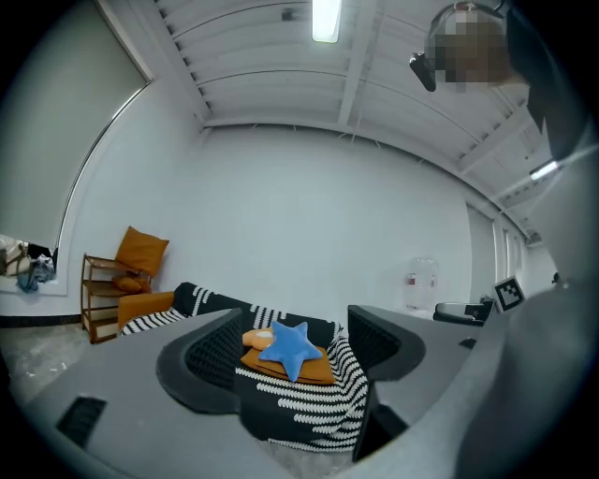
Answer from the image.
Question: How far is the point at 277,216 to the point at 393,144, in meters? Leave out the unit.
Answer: 1.69

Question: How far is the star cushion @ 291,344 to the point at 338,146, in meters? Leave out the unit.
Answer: 2.01

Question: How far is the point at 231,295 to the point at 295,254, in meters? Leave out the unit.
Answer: 0.68

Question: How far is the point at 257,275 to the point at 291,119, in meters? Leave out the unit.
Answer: 1.79

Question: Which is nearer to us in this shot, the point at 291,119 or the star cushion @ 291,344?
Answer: star cushion @ 291,344

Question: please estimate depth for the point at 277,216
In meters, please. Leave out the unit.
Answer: 1.32

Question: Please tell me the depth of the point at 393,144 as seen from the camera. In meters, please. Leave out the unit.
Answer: 1.35

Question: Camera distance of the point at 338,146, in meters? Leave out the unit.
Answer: 1.52

